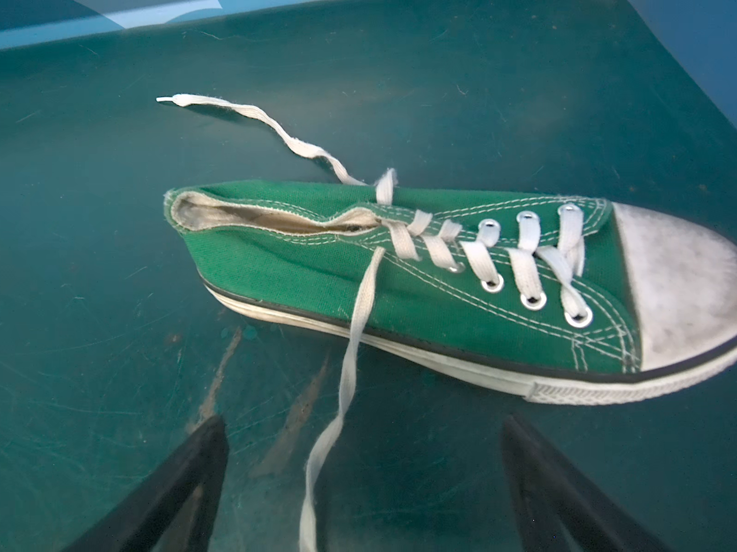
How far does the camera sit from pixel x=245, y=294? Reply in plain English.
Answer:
It's roughly 15.3 cm from the lens.
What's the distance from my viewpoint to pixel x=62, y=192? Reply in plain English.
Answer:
That's 22.4 cm.
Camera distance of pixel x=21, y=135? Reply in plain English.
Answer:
Estimated at 25.6 cm.
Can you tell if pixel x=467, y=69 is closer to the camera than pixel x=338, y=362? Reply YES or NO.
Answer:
NO.
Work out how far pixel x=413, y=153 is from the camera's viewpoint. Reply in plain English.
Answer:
Estimated at 21.6 cm.
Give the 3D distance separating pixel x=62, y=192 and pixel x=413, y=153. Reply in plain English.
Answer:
Straight line: 26.5 cm.
